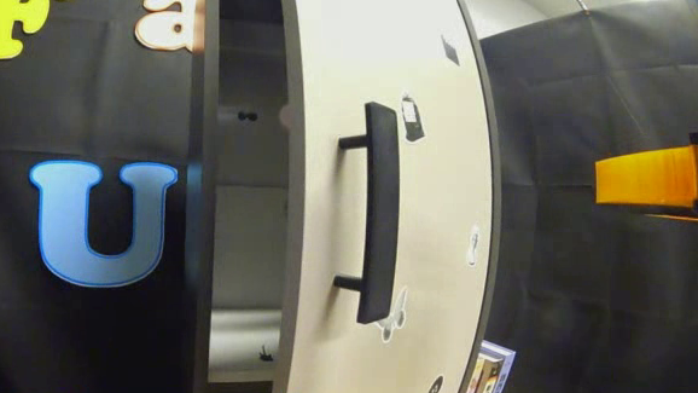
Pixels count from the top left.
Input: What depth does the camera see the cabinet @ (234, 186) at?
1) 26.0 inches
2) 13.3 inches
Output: 1)
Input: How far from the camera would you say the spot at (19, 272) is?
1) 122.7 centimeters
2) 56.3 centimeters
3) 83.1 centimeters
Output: 2)
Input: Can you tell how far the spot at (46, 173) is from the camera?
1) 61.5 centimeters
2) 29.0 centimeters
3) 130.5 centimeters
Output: 1)
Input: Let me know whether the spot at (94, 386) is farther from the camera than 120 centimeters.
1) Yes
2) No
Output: 2)
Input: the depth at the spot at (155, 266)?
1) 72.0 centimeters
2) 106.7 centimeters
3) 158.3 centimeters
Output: 1)
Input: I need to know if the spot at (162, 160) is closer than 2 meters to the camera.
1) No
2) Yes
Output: 2)
